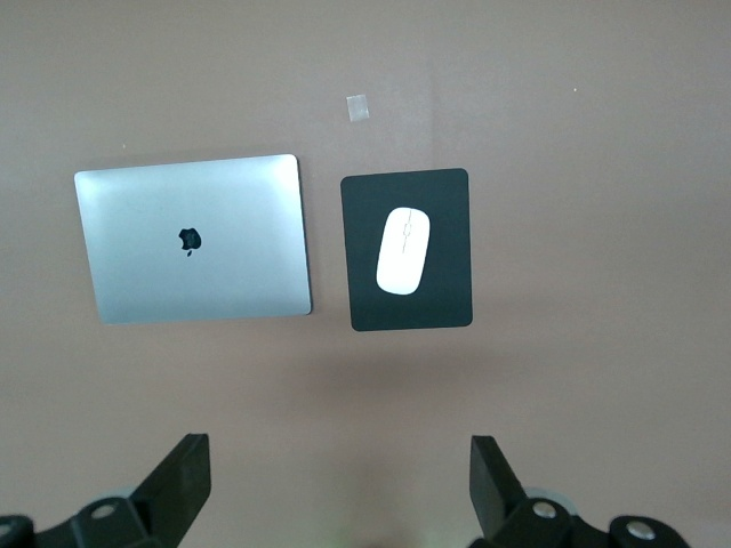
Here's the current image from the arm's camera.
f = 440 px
Is the spot at (633, 119) less than 90 centimeters out from the lens?
Answer: Yes.
Need depth of the spot at (628, 177) from the camera. [centimeters] Tell me briefly.
Answer: The scene depth at the spot at (628, 177) is 54.7 centimeters.
Give the depth of the spot at (145, 267) relative to the camera. [centimeters] Answer in a sentence.
Answer: Relative to the camera, the spot at (145, 267) sits at a depth of 60.1 centimeters.
